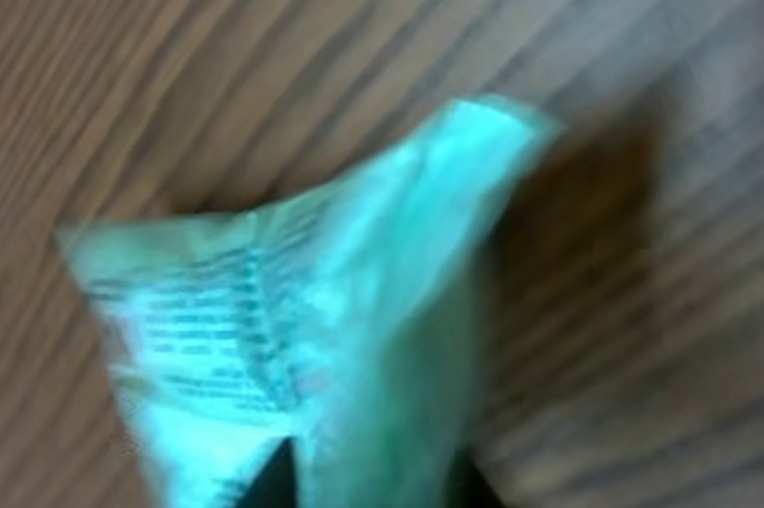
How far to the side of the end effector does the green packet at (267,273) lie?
Should be 23mm left.
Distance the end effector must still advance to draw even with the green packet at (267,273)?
54mm from the fingertips.
